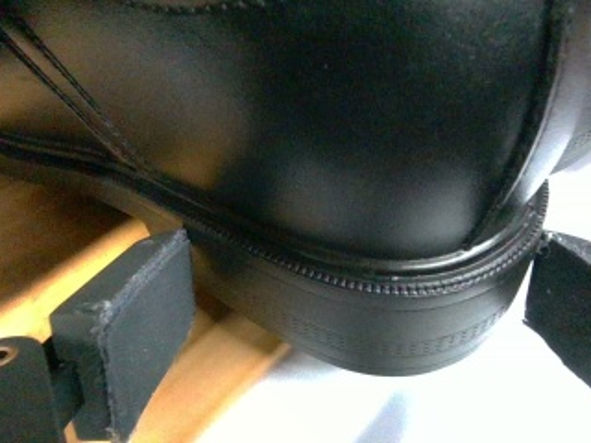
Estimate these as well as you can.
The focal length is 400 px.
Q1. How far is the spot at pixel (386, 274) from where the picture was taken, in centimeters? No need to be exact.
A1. 7 centimeters

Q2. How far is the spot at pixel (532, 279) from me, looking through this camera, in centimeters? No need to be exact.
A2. 9 centimeters

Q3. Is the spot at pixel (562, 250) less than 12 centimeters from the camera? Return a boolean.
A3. true

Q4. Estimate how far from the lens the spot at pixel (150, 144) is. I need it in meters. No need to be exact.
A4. 0.09 meters

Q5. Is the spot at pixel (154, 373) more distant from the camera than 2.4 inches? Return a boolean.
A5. true

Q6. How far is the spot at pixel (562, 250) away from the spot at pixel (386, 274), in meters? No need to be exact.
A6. 0.04 meters

